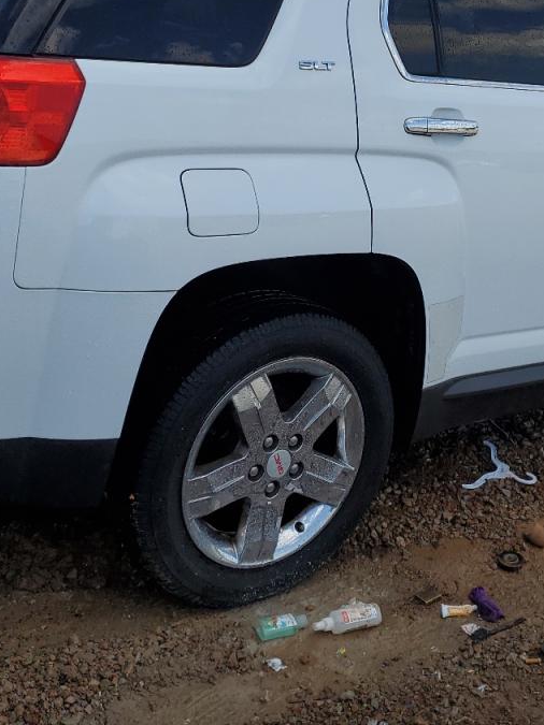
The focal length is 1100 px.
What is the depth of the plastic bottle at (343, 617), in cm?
288.9
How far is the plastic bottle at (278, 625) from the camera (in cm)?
284.4
